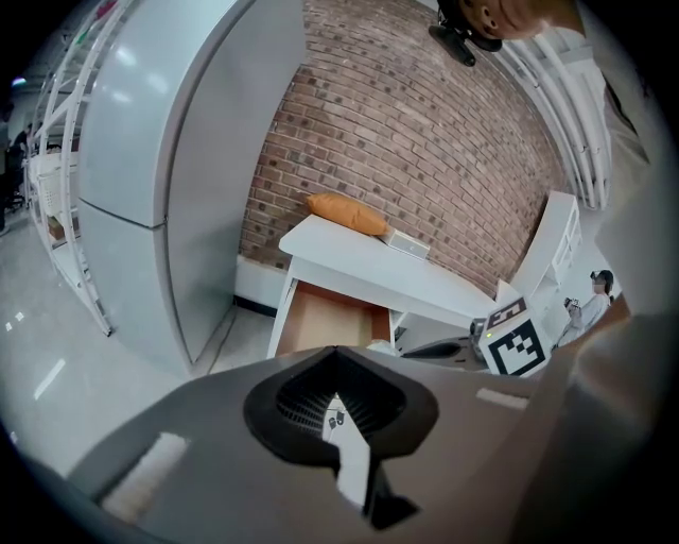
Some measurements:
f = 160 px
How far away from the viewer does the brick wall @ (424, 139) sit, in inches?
Depth: 26.0 inches.
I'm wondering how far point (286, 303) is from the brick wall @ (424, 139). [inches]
roughly 40.3 inches
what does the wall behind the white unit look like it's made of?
Reddish-brown brick
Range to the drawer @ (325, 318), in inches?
It's about 18.9 inches away.
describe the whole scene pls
A wide fisheye shot of an indoor space with a white unit against a brick wall, its drawer pulled open and an orange object lying on top. A tall grey appliance-like unit and white metal shelving stand on the left over a shiny floor. Gripper parts fill the bottom, a cube with black-and-white markers is on the right, and a person is visible beyond it.
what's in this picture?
A fisheye view from a gripper-mounted camera, showing an open drawer in a white unit against a brick wall, beside a large grey cabinet or fridge.
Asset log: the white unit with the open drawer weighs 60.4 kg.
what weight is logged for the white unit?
The white unit is logged at 60.4 kg.
